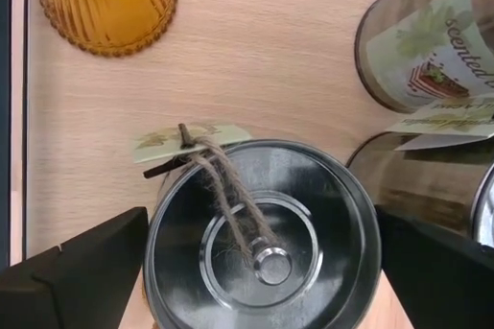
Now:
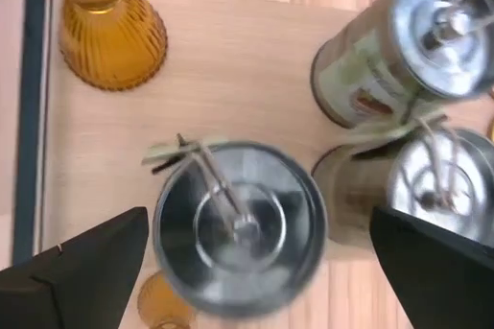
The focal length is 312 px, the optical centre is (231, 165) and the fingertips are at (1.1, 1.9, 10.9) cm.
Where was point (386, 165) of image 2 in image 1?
[465, 172]
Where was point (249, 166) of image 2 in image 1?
[278, 172]
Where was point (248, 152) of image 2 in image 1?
[278, 154]
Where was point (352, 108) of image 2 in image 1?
[409, 88]
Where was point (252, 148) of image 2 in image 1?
[284, 148]
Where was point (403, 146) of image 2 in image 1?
out of view
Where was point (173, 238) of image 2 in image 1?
[170, 265]
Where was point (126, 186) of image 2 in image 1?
[121, 175]
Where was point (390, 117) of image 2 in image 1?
[467, 103]
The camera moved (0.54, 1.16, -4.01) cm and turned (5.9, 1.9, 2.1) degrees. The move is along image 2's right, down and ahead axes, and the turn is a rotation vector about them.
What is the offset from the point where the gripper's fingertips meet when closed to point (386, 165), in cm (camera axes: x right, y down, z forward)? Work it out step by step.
In image 1: (465, 172)
Lens distortion: small
With the camera's turn undone = (465, 172) rotated by (-5.9, -1.9, -2.1) degrees = (451, 195)
Shift in x = 451 - 386 = 65 px
Pixels from centre = 451 - 231 = 220 px
Depth = (focal length · move right - pixels from centre · move ahead) / shift = (312 · 0.54 - 220 · (-4.01)) / 65 = (168.48 - (-882.2)) / 65 = 1050.68 / 65 = 16.2 cm
Right of the camera = (x - centre x) · depth / focal length = (386 - 231) · 16.2 / 312 = 8.0 cm
Down from the camera = (y - centre y) · depth / focal length = (165 - 165) · 16.2 / 312 = 0.0 cm
Offset = (right, down, depth) - fingertips = (8.0, 0.0, 16.2) - (1.1, 1.9, 10.9) = (6.9, -1.9, 5.3) cm
If I closed now, would that point be between the fingertips? no
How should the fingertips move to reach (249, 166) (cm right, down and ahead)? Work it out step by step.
In image 1: (278, 172)
Lens distortion: small
With the camera's turn undone = (278, 172) rotated by (-5.9, -1.9, -2.1) degrees = (269, 203)
Shift in y = 203 - 166 = 37 px
Pixels from centre = 203 - 165 = 38 px
Depth = (focal length · move down - pixels from centre · move ahead) / shift = (312 · 1.16 - 38 · (-4.01)) / 37 = (361.92 - (-152.38)) / 37 = 514.3 / 37 = 13.9 cm
Right of the camera = (x - centre x) · depth / focal length = (249 - 231) · 13.9 / 312 = 0.8 cm
Down from the camera = (y - centre y) · depth / focal length = (166 - 165) · 13.9 / 312 = 0.0 cm
Offset = (right, down, depth) - fingertips = (0.8, 0.0, 13.9) - (1.1, 1.9, 10.9) = (-0.3, -1.9, 3.0) cm
If I closed now, would that point be between the fingertips? no
